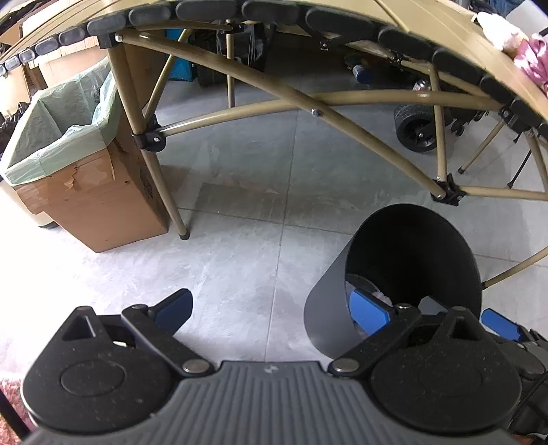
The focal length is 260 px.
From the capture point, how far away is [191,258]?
1.783ft

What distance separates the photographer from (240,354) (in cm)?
46.4

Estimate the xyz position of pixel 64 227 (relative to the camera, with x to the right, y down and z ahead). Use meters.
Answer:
(-0.416, -0.002, 0.388)

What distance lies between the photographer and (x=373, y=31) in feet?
0.26

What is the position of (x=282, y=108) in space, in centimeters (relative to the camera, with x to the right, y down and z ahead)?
(0.9, -11.7, 23.0)

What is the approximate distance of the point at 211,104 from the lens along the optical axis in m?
0.77

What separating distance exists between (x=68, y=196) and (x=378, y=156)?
787 millimetres

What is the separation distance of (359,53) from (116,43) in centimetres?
115.1

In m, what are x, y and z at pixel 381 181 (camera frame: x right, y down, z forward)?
(0.311, -0.135, 0.676)

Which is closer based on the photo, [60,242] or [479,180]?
[60,242]

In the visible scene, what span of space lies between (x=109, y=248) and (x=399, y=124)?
2.900 feet

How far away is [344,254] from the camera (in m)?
0.28

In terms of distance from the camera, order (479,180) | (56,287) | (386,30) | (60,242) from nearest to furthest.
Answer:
1. (386,30)
2. (56,287)
3. (60,242)
4. (479,180)

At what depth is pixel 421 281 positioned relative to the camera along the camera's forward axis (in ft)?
1.29

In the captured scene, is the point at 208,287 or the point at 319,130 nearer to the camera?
the point at 208,287

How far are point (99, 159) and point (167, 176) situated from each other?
1.153ft

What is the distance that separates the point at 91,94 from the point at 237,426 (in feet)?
1.90

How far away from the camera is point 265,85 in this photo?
19.5 centimetres

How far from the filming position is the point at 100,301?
0.48m

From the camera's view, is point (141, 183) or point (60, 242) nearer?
point (141, 183)

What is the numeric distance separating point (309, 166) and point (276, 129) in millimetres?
164

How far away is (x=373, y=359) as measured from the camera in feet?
0.20

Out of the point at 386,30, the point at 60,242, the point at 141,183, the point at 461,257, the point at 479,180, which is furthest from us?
the point at 479,180
